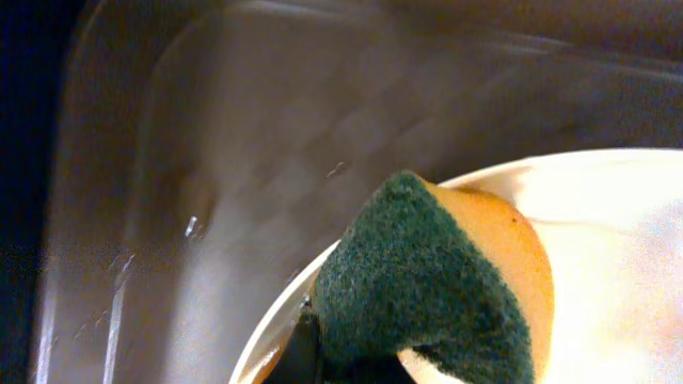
Query: Let me know the depth of point (244,230). Report lengths in centimetres. Number only.
Result: 10.5
Query: Let me know the depth of point (592,38). Report lengths in centimetres. Number only.
Result: 8.7
Query: Let me know the depth of point (594,32). Report lengths in centimetres. Number only.
Result: 8.7
Query: Let me know the depth of point (46,324). Report lengths in centimetres. Number only.
Result: 11.6
Query: Let me know the depth of point (265,206). Report lengths in centimetres. Number only.
Result: 10.4
Query: Let me know the depth of point (85,95). Report lengths in centimetres. Number only.
Result: 10.7
Query: Range to point (609,212)? Report lengths in centimetres. Number only.
Result: 9.0
